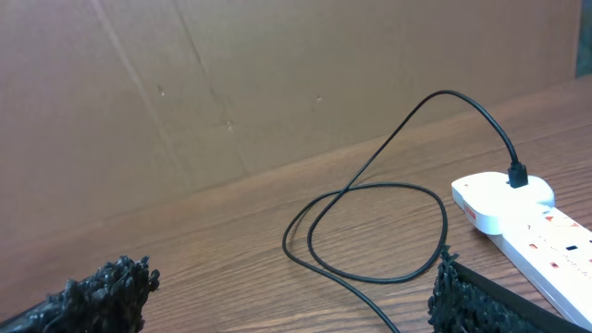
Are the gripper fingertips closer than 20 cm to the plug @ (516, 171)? nope
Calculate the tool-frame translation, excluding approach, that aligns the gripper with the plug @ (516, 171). right: 21.4 cm and down: 5.3 cm
